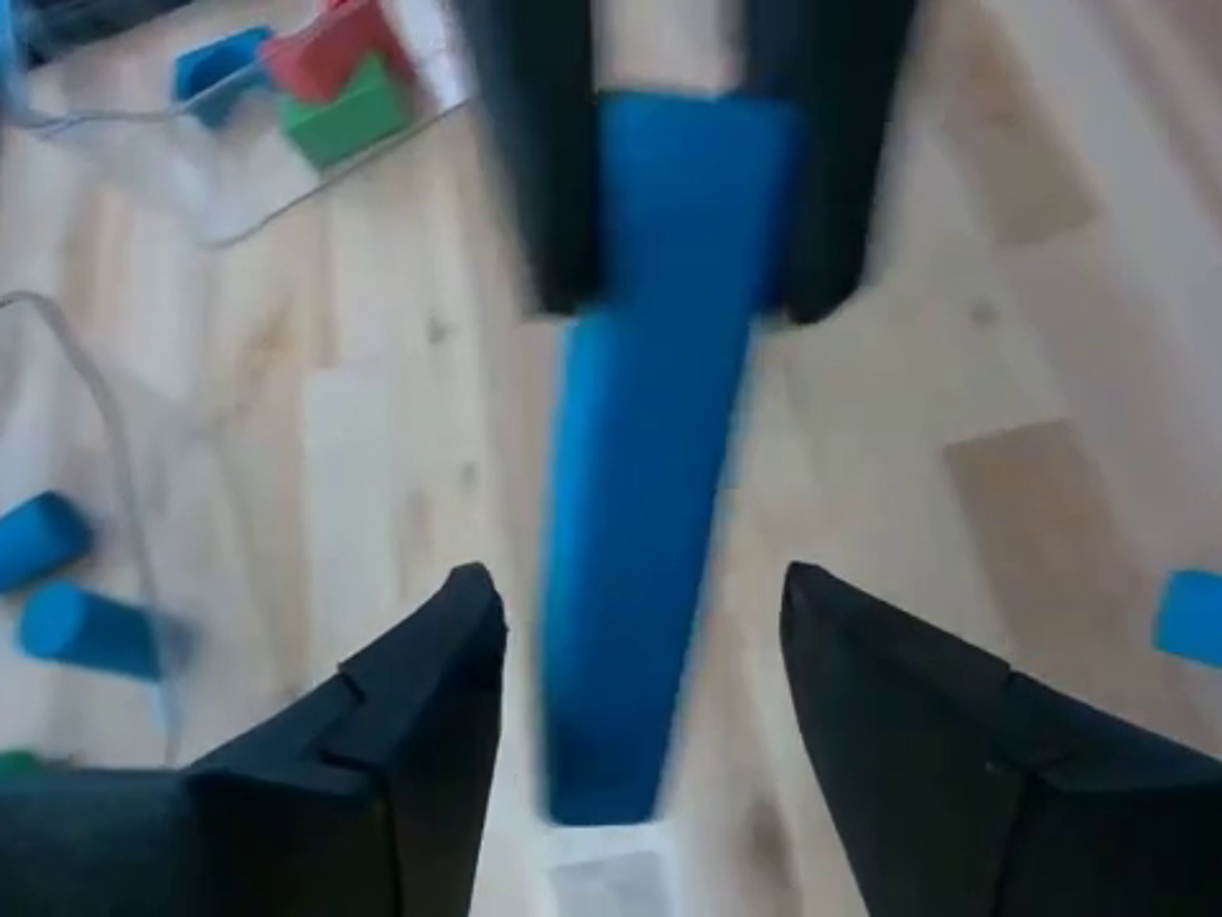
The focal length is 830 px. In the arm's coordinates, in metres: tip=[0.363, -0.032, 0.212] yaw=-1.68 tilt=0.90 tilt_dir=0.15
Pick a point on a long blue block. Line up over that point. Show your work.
Long blue block: at (696, 151)
Where the gripper would land: (641, 610)
Error right in the image ≈ 0.019 m
Error up in the image ≈ 0.016 m
Image right, in the arm's axes = (cos(yaw), sin(yaw)) = (cos(-1.68), sin(-1.68)) = (-0.109, -0.994)
Image up, in the arm's axes = (-sin(yaw), cos(yaw)) = (0.994, -0.109)
Move = error right × image right + error up × image up = 0.019 × (-0.109, -0.994) + 0.016 × (0.994, -0.109) = (0.014, -0.021) m
Target = tip + move = (0.363, -0.032) + (0.014, -0.021) = (0.377, -0.053) m
Length of the move = √(0.014² + (-0.021)²) = 0.025 m
Lined up before the move (within 0.02 m)? 0.025 ≥ 0.02, so no
